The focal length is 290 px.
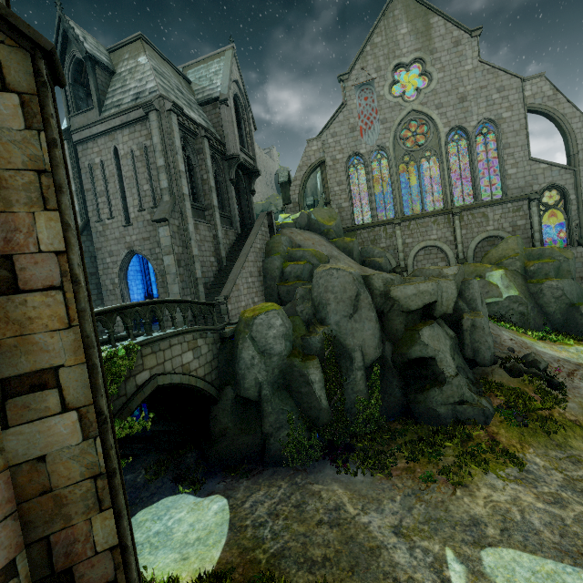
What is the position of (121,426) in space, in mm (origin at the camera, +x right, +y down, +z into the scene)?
(-4442, 3537, 7621)

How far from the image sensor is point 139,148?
16797mm

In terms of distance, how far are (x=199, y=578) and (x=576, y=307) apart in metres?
26.4

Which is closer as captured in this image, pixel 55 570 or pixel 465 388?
pixel 55 570

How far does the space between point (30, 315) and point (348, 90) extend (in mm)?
32324

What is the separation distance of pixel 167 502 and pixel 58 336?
11651 millimetres

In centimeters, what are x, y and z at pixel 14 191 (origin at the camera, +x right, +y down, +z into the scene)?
(-308, -111, 323)

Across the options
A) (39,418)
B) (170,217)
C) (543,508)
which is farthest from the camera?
(170,217)

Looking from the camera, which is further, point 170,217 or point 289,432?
point 170,217

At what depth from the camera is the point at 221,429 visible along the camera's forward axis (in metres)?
12.5

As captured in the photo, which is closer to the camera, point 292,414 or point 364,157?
point 292,414

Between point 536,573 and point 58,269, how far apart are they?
39.3ft

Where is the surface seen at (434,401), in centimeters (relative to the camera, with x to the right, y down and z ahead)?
(653, 499, 1326)

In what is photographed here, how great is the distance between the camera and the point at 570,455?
11.1m

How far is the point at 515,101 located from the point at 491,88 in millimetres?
2187

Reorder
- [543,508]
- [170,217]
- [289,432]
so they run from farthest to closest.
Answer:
[170,217]
[289,432]
[543,508]

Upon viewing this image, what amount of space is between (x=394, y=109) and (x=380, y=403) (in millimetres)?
25959

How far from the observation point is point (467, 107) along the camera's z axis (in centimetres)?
2511

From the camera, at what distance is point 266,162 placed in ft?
204

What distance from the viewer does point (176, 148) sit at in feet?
52.6

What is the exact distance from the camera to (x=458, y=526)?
8812 millimetres

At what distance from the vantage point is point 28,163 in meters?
3.30

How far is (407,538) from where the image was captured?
8.64 metres
